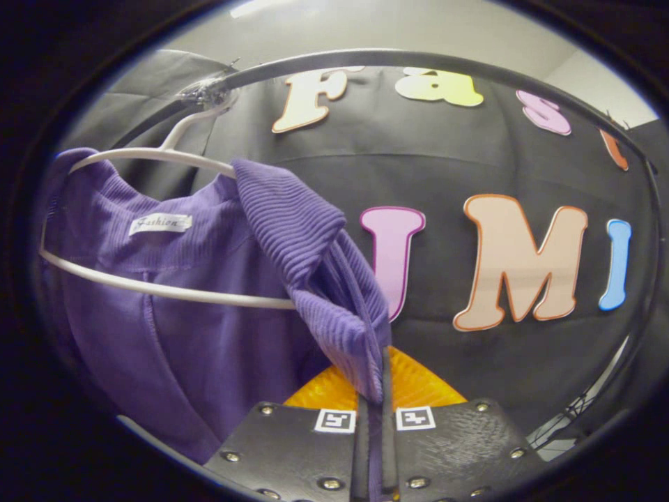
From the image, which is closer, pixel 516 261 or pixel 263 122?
pixel 516 261

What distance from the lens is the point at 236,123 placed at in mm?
561

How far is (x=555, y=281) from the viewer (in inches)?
11.82

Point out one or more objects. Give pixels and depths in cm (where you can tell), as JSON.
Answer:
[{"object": "hanger", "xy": [155, 156]}, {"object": "rod", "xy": [412, 59]}, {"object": "sweater", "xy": [203, 279], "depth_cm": 13.0}, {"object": "orange hamper", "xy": [412, 383], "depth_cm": 8.4}]

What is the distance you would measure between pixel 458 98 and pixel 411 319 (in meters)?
0.621

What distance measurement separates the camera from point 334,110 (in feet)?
1.556

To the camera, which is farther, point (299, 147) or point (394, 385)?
point (299, 147)

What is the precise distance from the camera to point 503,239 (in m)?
0.329

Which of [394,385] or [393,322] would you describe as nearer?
[394,385]

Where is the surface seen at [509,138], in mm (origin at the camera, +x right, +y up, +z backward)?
(389, 310, -338)

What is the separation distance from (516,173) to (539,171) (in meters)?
0.081

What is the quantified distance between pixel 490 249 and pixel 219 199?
1.373ft

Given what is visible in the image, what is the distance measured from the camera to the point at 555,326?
0.297 metres

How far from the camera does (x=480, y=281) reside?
351 mm

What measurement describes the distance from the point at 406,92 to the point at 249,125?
46.2 cm

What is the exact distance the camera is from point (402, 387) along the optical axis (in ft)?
0.270

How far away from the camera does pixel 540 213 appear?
316mm

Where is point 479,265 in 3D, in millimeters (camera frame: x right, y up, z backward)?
(265, -31, -350)
